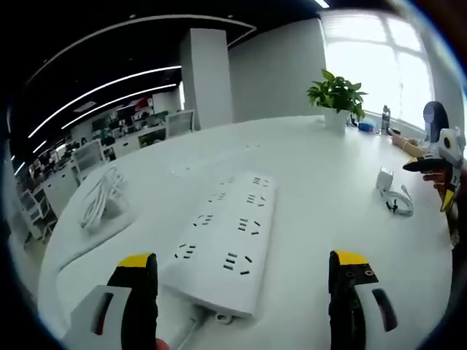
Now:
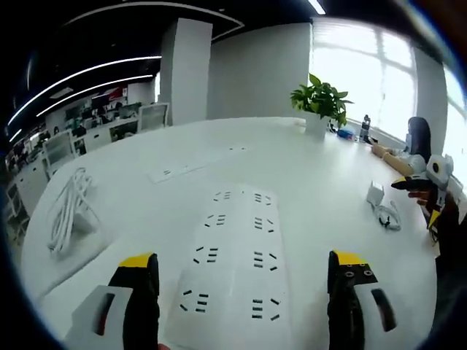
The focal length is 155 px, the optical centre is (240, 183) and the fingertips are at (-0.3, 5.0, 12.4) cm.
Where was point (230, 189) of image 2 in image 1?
[235, 176]
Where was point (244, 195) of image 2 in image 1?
[245, 178]
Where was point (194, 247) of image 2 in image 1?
[196, 216]
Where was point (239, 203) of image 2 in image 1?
[239, 185]
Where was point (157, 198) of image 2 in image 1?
[176, 188]
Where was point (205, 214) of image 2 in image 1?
[210, 194]
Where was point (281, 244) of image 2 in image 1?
[270, 217]
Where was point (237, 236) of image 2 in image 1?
[230, 207]
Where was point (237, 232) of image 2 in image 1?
[231, 205]
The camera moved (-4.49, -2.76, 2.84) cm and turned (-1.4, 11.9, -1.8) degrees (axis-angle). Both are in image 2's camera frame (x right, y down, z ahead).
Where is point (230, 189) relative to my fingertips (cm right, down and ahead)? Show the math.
Same point in image 1: (235, 176)
Lens distortion: small
Without the rotation = (235, 176) rotated by (1.4, -11.9, 1.8) degrees = (202, 171)
Parallax in x = 202 - 230 = -28 px
Pixels from centre = 202 - 240 = -38 px
Depth = (focal length × move right - pixels from centre × move ahead) / parallax = (155 × (-4.49) - (-38) × 2.84) / (-28) = (-695.95 - (-107.92)) / (-28) = -588.03 / (-28) = 21.0 cm
Right of the camera = (x - centre x) × depth / focal length = (230 - 240) × 21.0 / 155 = -1.4 cm
Down from the camera = (y - centre y) × depth / focal length = (189 - 183) × 21.0 / 155 = 0.8 cm
Offset = (right, down, depth) - fingertips = (-1.4, 0.8, 21.0) - (-0.3, 5.0, 12.4) = (-1.1, -4.2, 8.6) cm
Between the fingers? no
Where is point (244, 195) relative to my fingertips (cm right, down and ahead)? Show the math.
Same point in image 1: (245, 178)
Lens distortion: small
Without the rotation = (245, 178) rotated by (1.4, -11.9, 1.8) degrees = (213, 174)
Parallax in x = 213 - 244 = -31 px
Pixels from centre = 213 - 240 = -27 px
Depth = (focal length × move right - pixels from centre × move ahead) / parallax = (155 × (-4.49) - (-27) × 2.84) / (-31) = (-695.95 - (-76.68)) / (-31) = -619.27 / (-31) = 20.0 cm
Right of the camera = (x - centre x) × depth / focal length = (244 - 240) × 20.0 / 155 = 0.5 cm
Down from the camera = (y - centre y) × depth / focal length = (195 - 183) × 20.0 / 155 = 1.5 cm
Offset = (right, down, depth) - fingertips = (0.5, 1.5, 20.0) - (-0.3, 5.0, 12.4) = (0.8, -3.5, 7.6) cm
Between the fingers? no
